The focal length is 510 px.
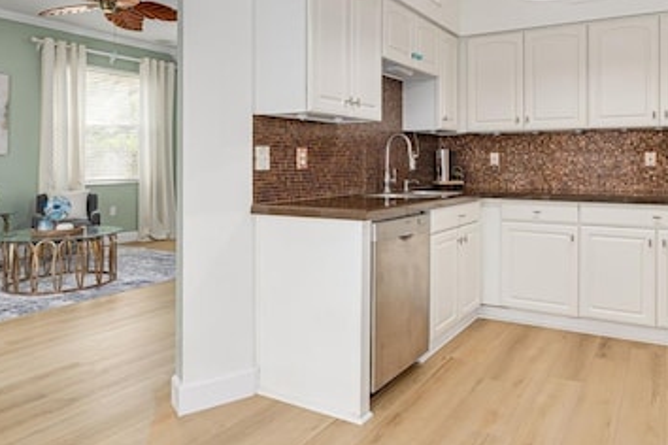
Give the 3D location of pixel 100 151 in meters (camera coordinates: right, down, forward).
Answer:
(-3.15, -1.04, 7.59)

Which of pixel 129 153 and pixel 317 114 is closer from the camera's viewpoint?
pixel 317 114

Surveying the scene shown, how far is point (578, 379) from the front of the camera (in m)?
2.73

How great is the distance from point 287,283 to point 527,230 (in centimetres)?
182

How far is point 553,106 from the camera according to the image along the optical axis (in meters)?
3.62

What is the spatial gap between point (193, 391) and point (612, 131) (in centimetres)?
331

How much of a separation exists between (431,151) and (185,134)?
2474mm

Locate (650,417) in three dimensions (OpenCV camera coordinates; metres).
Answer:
(1.47, 0.90, 2.29)

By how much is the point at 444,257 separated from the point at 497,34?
6.42 feet

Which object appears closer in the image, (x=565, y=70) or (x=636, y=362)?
(x=636, y=362)

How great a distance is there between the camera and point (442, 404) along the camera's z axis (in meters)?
2.57

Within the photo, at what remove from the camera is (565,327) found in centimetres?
351

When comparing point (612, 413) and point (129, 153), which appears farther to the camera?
point (129, 153)

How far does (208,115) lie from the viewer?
8.42 ft

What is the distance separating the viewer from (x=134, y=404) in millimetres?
2809

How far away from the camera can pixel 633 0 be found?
3.17 m

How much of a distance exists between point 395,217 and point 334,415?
0.96 metres

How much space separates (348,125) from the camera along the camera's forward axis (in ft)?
11.4

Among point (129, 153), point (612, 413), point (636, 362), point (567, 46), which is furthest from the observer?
point (129, 153)

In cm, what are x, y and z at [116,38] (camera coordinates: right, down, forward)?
(-299, -263, 746)

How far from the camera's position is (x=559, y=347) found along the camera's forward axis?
3.19m

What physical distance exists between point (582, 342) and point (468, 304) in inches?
30.4

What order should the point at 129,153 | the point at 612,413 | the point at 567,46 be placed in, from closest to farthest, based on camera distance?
the point at 612,413
the point at 567,46
the point at 129,153
